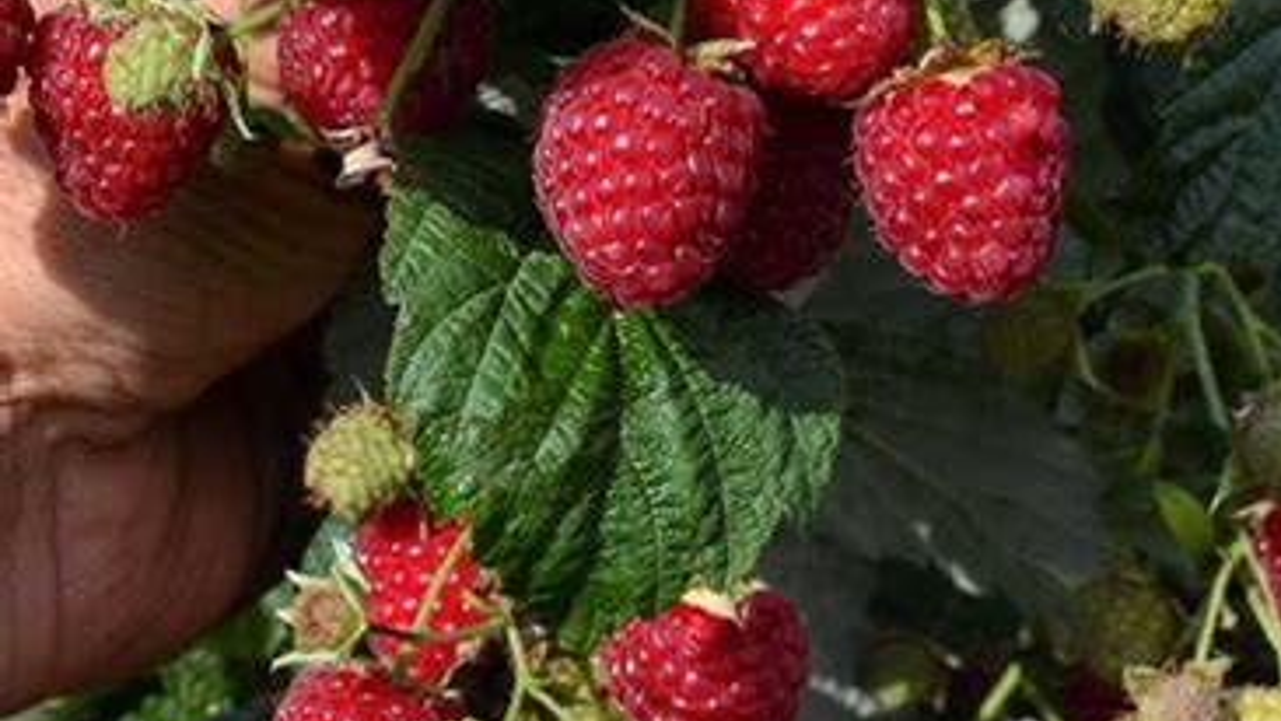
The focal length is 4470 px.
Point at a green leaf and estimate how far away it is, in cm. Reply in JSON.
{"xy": [593, 404], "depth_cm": 44.4}
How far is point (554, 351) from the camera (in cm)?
44.3
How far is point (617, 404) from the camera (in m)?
0.45
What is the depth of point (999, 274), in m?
0.42
